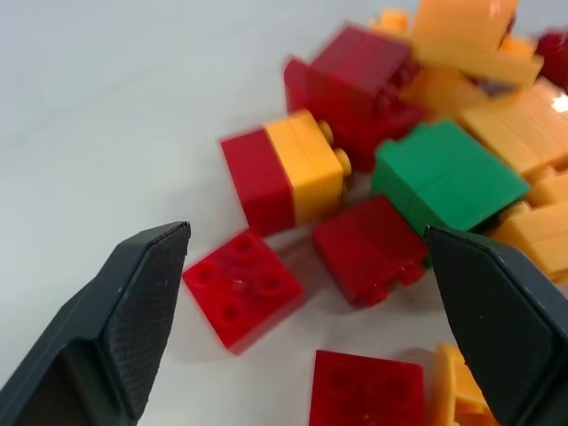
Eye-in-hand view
Question: Imagine sliding the loose red brick at (x=244, y=287) to where the green block at (x=448, y=177) is: how far left/right, up/down and forward/back does it go, by the camera's axes?
Answer: 70 millimetres to the right; 38 millimetres up; 3 millimetres back.

Question: Would the gripper, opening to 70 millimetres, be too small for the loose red brick at (x=244, y=287)? Reply YES or NO.
Answer: NO.

